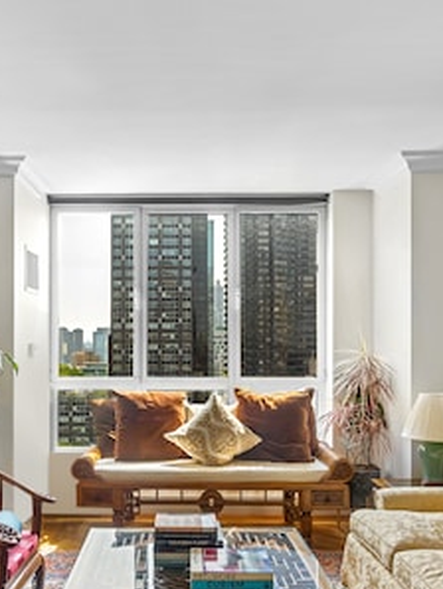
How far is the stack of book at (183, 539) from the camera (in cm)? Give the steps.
Opposite edges: (153, 541), (223, 541)
Real size ≈ 31.6 cm
Size in the image = 223 - 153 = 70 px
Focal length ≈ 760 px
Depth = focal length * real size / size in the image = 760 * 31.6 / 70 = 343.1 cm
